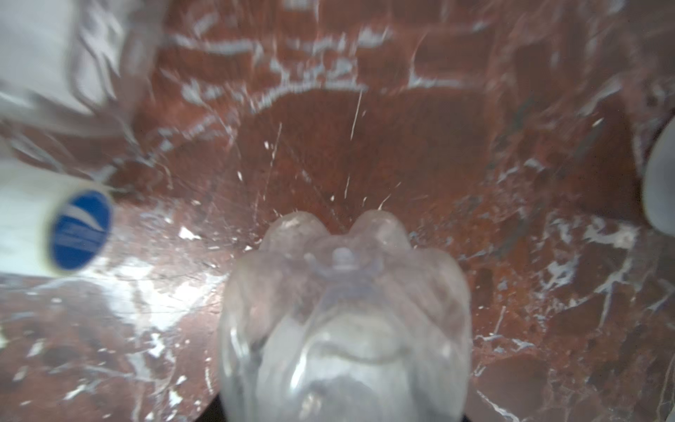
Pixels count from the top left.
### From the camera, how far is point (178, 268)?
about 115 millimeters

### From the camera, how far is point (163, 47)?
about 97 millimeters

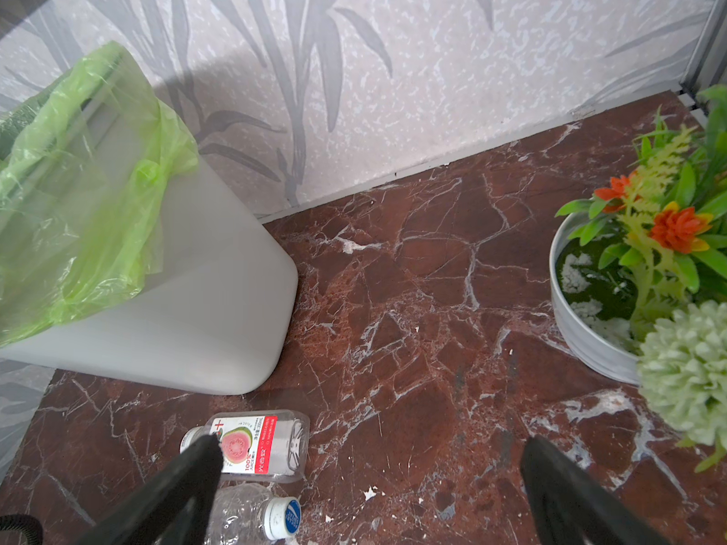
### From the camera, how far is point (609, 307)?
about 217 millimeters

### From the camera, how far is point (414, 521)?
about 280 millimeters

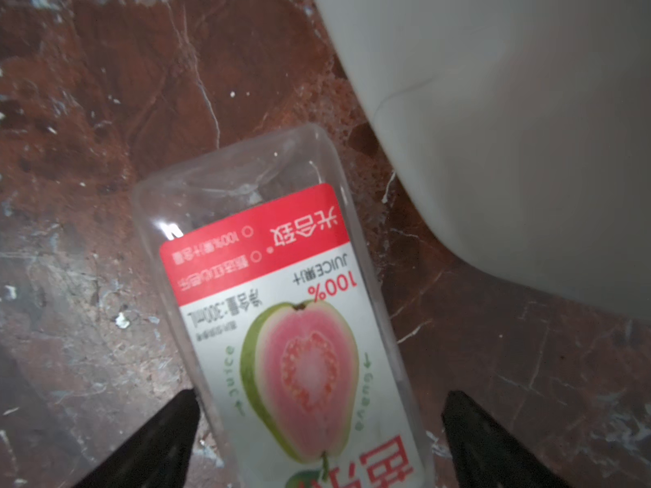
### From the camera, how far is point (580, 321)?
about 147 millimeters

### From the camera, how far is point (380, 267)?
about 128 millimeters

